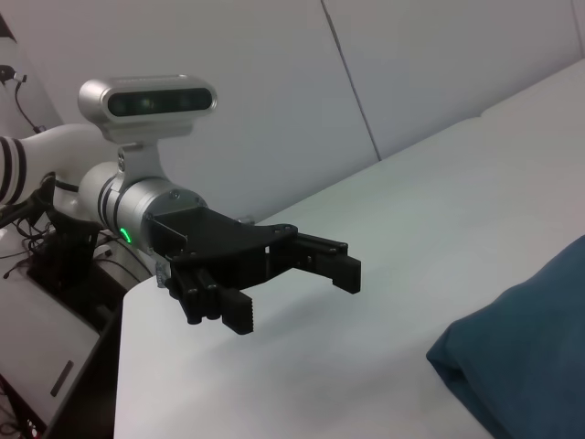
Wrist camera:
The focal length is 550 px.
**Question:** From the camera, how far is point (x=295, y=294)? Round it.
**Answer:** 59 cm

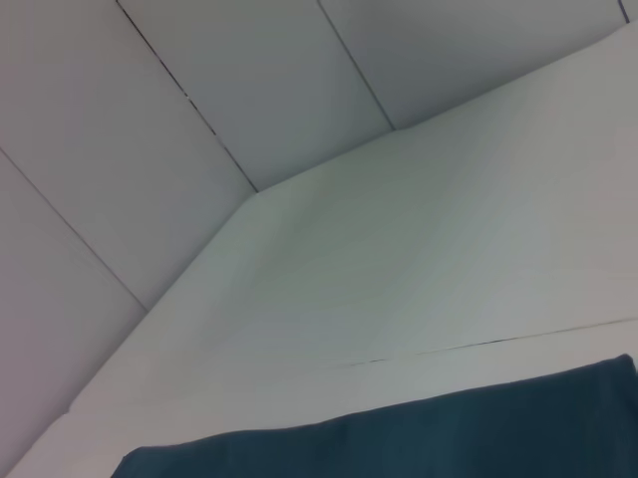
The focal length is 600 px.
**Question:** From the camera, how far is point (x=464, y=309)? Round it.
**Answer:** 52 cm

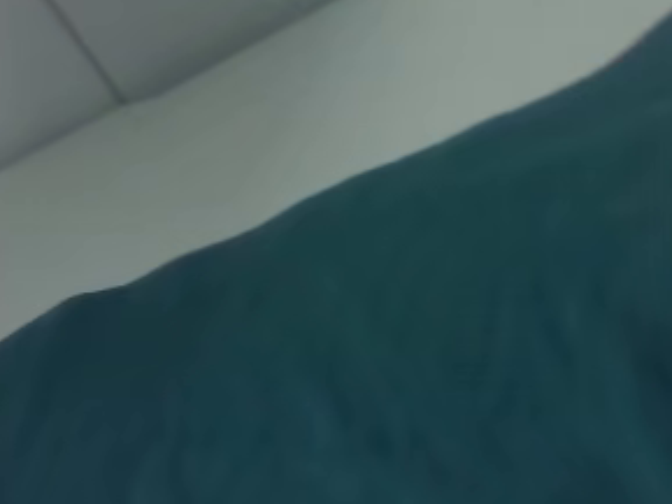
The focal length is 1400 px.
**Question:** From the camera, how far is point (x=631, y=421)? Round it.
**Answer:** 42 cm

